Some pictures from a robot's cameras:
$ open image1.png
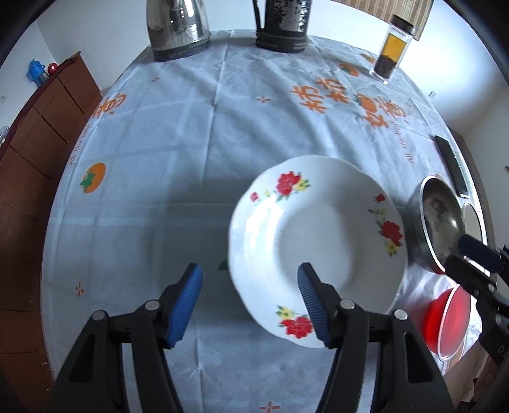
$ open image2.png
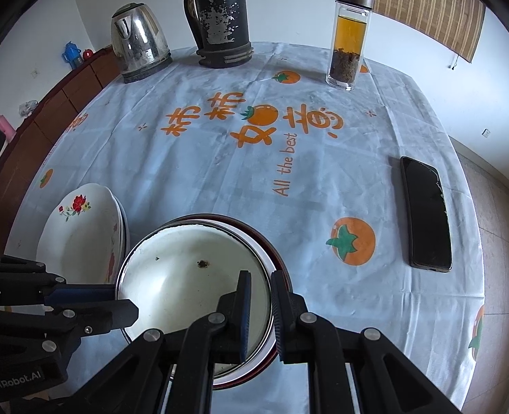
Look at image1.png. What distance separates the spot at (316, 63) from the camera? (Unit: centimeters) The estimated depth of the spot at (316, 63) from the camera is 32.8 cm.
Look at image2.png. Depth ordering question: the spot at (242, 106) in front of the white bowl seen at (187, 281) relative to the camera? No.
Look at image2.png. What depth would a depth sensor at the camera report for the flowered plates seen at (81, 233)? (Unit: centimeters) The z-distance from the camera to the flowered plates seen at (81, 233) is 20.4 cm.
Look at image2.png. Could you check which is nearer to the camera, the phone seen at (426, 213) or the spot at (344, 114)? Looking at the phone seen at (426, 213) and the spot at (344, 114), the camera sits closer to the phone seen at (426, 213).
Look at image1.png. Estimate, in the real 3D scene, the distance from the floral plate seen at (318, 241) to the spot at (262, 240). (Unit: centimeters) From the floral plate seen at (318, 241) to the spot at (262, 240) it is 5.8 cm.
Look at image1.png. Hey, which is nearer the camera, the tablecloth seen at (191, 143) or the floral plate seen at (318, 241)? Between the floral plate seen at (318, 241) and the tablecloth seen at (191, 143), the nearer to the camera turns out to be the floral plate.
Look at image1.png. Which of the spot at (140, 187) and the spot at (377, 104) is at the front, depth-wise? Looking at the spot at (140, 187) and the spot at (377, 104), what sits nearer the lens is the spot at (140, 187).
